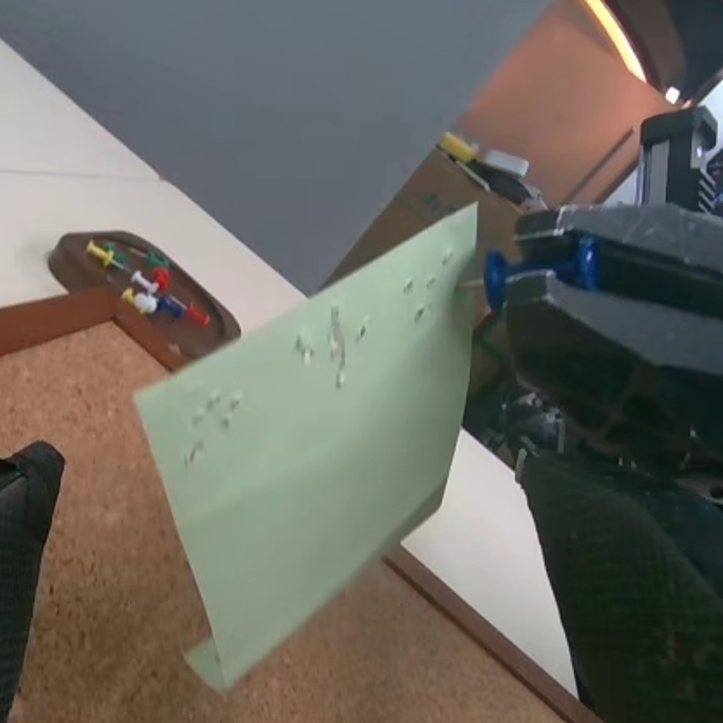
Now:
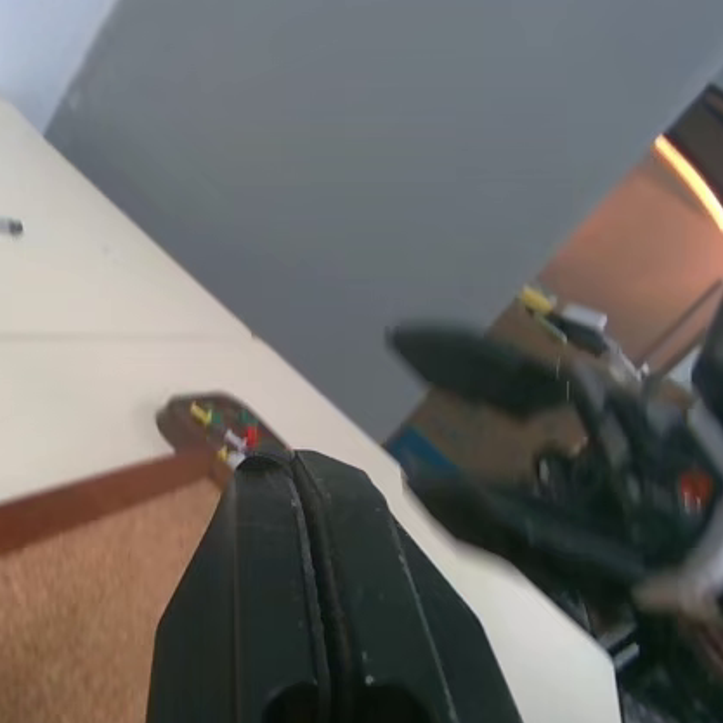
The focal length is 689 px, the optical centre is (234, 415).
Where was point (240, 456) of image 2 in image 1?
[149, 299]
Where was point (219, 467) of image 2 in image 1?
[125, 309]
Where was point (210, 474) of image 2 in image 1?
[114, 318]
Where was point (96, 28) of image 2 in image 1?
out of view
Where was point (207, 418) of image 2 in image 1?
[107, 257]
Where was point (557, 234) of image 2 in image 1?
[487, 55]
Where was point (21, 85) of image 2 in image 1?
out of view
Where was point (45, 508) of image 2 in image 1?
out of view
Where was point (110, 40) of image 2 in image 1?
out of view
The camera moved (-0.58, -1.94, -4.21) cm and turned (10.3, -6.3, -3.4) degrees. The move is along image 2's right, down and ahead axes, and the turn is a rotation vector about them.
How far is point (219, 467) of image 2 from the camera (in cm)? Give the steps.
In image 1: (125, 309)
Lens distortion: small
Corrected for the turn = (125, 309) rotated by (-10.3, 6.3, 3.4) degrees = (205, 430)
Parallax in y = 430 - 467 = -37 px
Pixels from centre = 430 - 415 = 15 px
Depth = (focal length * move down - pixels from centre * move ahead) / parallax = (689 * (-1.94) - 15 * (-4.21)) / (-37) = (-1336.66 - (-63.15)) / (-37) = -1273.51 / (-37) = 34.4 cm
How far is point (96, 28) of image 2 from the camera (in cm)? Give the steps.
In image 1: out of view, so can't triangulate
Estimated depth: about 78.0 cm
